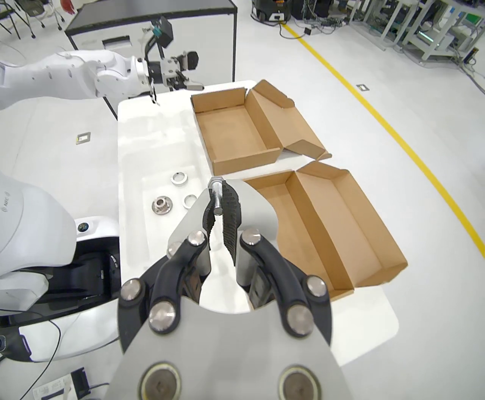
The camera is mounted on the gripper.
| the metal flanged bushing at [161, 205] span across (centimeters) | 5.4 |
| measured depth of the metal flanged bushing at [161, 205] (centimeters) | 51.0 |
